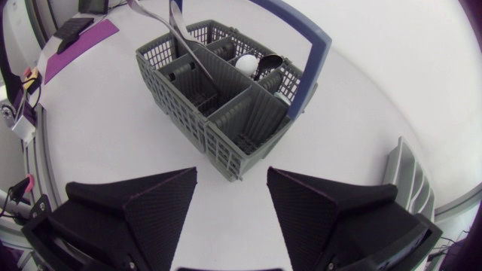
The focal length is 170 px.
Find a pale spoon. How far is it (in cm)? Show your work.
Location: (245, 65)
Edges: (239, 57), (255, 69)
Span in the image = √((255 - 239)² + (69 - 57)²) = 20 px
Real span ≈ 2.3 cm
Distance = focal length × real span / span in the image = 170 × 2.3 / 20 = 19.5 cm
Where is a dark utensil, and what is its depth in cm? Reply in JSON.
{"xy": [267, 67], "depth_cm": 22.9}
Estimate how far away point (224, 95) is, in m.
0.24
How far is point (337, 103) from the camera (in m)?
0.36
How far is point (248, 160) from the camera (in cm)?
14.6
